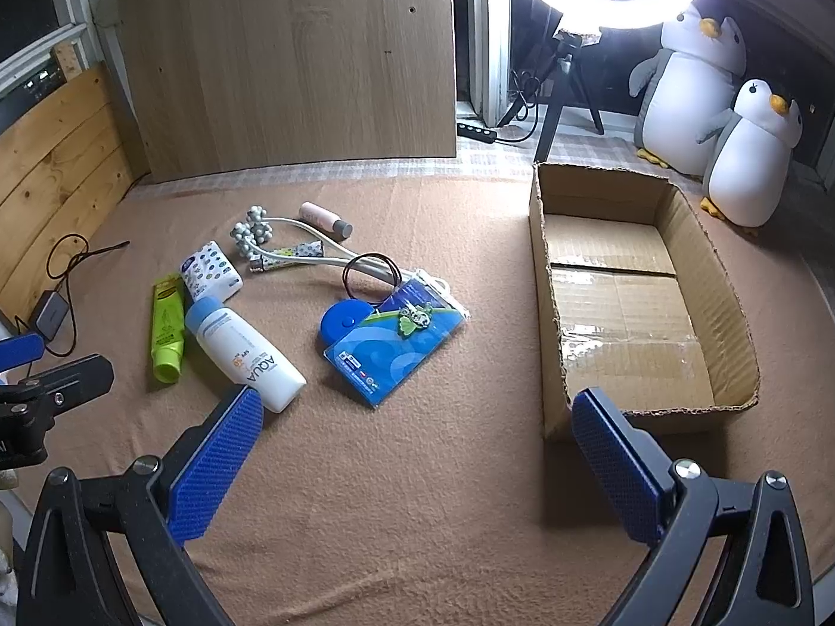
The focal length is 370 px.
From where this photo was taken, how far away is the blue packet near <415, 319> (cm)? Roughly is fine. The depth is 30 cm.
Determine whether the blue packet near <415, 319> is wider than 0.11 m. no
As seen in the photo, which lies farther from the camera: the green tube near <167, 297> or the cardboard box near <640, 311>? It would be the green tube.
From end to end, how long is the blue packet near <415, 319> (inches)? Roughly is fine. 4 in or so.
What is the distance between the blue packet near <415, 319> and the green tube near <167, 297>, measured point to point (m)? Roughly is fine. The distance is about 0.28 m.
